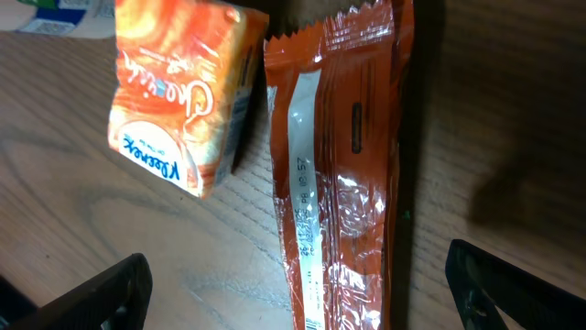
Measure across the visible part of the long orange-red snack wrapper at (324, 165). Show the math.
Real size: about 4.0 cm
Opposite edges: (273, 165), (397, 165)
Size in pixels = 397 - 273 = 124 px
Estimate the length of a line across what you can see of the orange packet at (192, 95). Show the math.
Real size: about 5.0 cm
Opposite edges: (118, 77), (245, 108)
Size in pixels = sqrt((245 - 118)^2 + (108 - 77)^2) = 131 px
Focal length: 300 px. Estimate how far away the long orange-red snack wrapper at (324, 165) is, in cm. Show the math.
Depth = focal length * real size / size in pixels = 300 * 4.0 / 124 = 9.7 cm
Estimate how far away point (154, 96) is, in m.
0.110
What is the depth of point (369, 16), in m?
0.086
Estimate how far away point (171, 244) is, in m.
0.177
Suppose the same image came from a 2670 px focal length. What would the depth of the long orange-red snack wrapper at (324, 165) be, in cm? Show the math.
Depth = focal length * real size / size in pixels = 2670 * 4.0 / 124 = 86.1 cm
